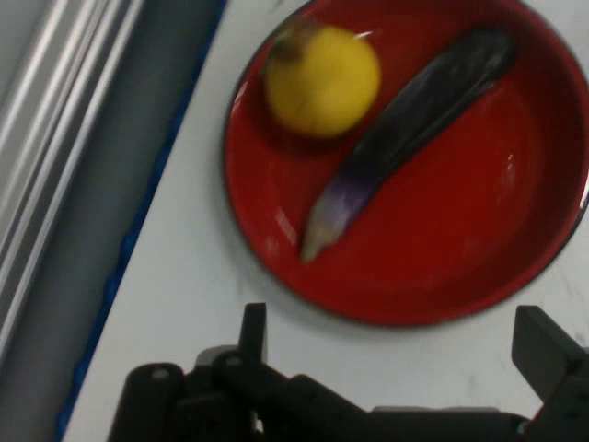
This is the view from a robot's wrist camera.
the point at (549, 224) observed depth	344 mm
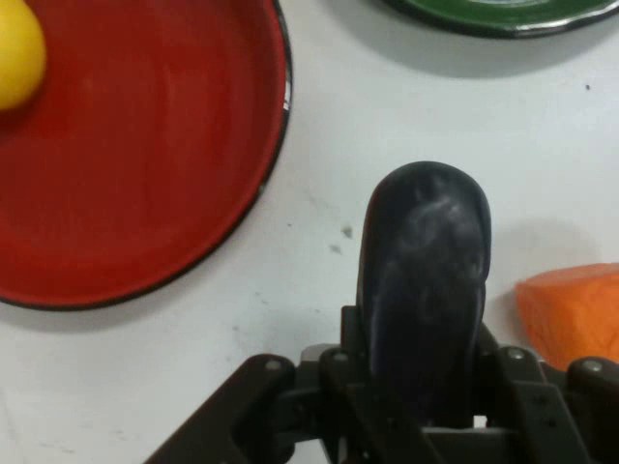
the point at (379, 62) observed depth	334 mm
